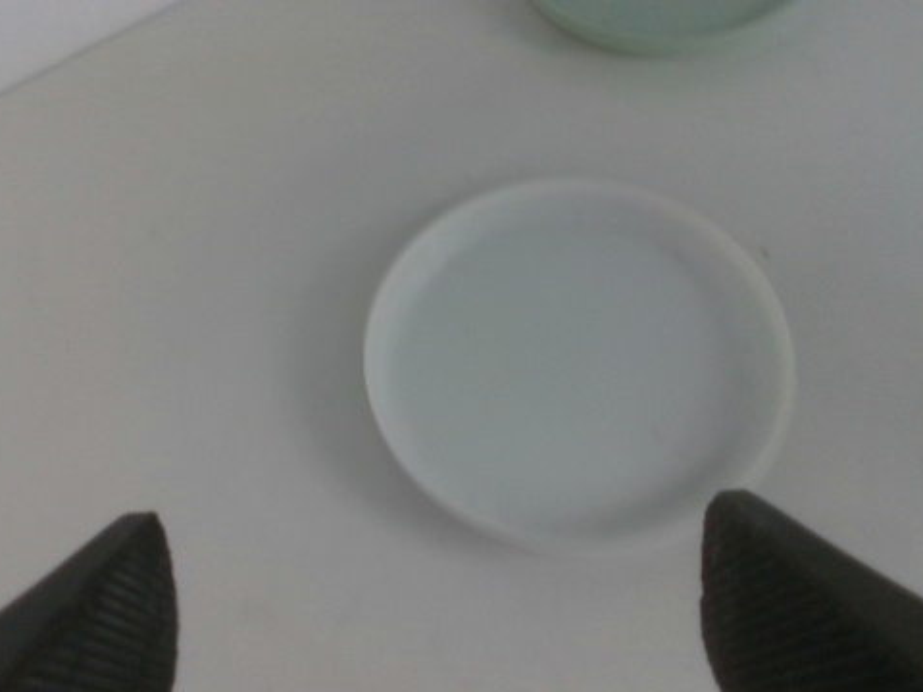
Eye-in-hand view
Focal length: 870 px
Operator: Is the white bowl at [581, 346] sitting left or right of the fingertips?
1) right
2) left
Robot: 1)
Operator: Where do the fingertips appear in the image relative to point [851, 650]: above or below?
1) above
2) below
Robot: 1)
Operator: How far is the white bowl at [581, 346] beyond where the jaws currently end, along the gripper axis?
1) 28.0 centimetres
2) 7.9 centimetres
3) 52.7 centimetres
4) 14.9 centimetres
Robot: 1)
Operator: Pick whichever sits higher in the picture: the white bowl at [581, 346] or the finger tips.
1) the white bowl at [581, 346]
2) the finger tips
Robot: 1)
